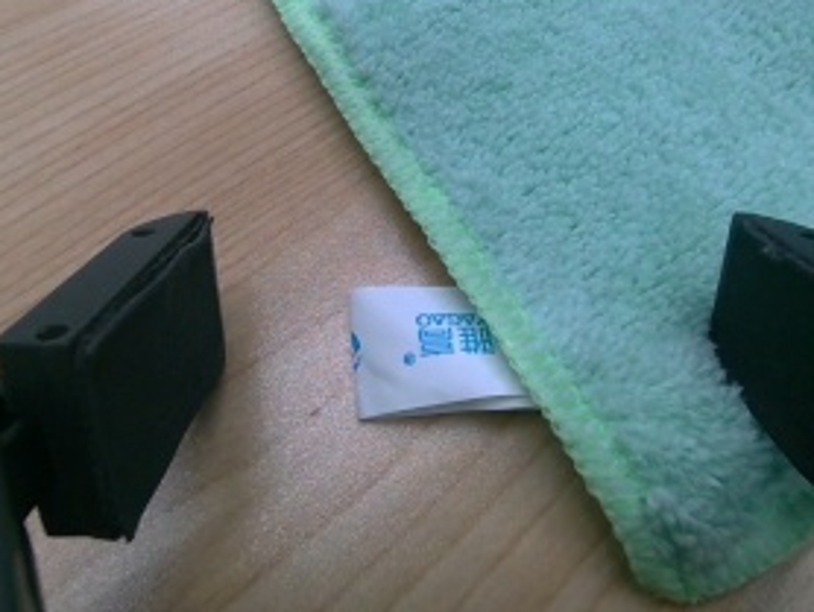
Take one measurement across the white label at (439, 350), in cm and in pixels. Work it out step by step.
Real size ~ 1.8 cm
Edges: (435, 288), (444, 410)
Size in pixels = sqrt((444 - 435)**2 + (410 - 288)**2) = 122 px
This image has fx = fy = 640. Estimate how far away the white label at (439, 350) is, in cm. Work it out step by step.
Distance = focal length * real size / size in pixels = 640 * 1.8 / 122 = 9.4 cm
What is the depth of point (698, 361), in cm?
9.2
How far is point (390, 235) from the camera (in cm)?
11.0
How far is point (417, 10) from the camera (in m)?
0.120
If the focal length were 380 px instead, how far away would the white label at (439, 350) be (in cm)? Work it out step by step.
Distance = focal length * real size / size in pixels = 380 * 1.8 / 122 = 5.6 cm
